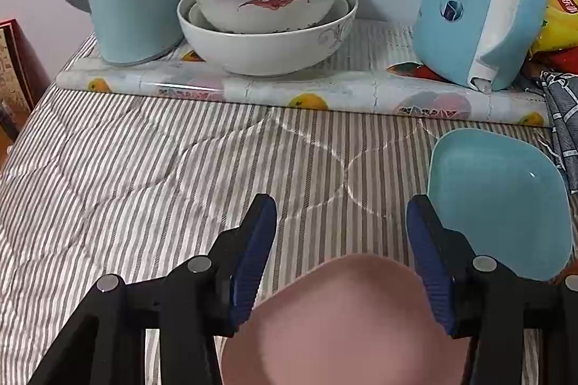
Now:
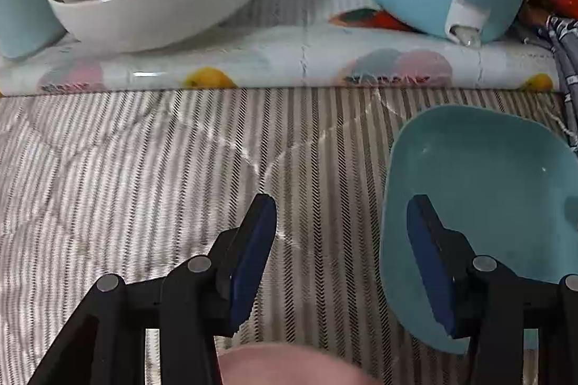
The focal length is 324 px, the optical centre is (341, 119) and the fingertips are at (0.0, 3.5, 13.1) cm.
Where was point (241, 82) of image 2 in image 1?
[332, 106]
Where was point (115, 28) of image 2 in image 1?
[243, 58]
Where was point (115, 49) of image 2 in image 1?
[233, 71]
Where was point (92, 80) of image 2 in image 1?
[213, 91]
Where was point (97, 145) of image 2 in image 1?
[215, 138]
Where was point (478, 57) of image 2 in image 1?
[489, 99]
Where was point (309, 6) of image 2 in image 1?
[371, 57]
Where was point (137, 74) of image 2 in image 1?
[253, 92]
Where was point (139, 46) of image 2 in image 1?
[259, 72]
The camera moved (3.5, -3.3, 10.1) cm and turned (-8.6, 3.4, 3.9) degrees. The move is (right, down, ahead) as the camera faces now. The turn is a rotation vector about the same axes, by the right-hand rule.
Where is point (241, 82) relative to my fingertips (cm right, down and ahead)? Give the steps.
In image 1: (332, 106)
Lens distortion: small
Without the rotation = (332, 106) rotated by (8.6, -3.4, -3.9) degrees = (310, 58)
Parallax in x = 310 - 241 = 69 px
Pixels from centre = 310 - 341 = -31 px
Depth = (focal length × move right - pixels from centre × move ahead) / parallax = (324 × 3.5 - (-31) × 10.1) / 69 = (1134 - (-313.1)) / 69 = 1447.1 / 69 = 21.0 cm
Right of the camera ≈ -6.7 cm
Down from the camera ≈ -2.5 cm
From the fingertips = (right, down, depth) - fingertips = (-6.7, -2.5, 21.0) - (0.0, 3.5, 13.1) = (-6.7, -6.0, 7.9) cm
Is that point where the fingertips would close? no
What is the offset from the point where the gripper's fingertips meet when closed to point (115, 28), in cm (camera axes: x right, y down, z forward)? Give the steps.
In image 1: (243, 58)
Lens distortion: too large to triangulate
Estimated depth ≈ 15.6 cm
Right of the camera ≈ -13.7 cm
Down from the camera ≈ -5.5 cm
From the fingertips = (right, down, depth) - fingertips = (-13.7, -5.5, 15.6) - (0.0, 3.5, 13.1) = (-13.7, -9.0, 2.5) cm
Is that point where the fingertips would close? no
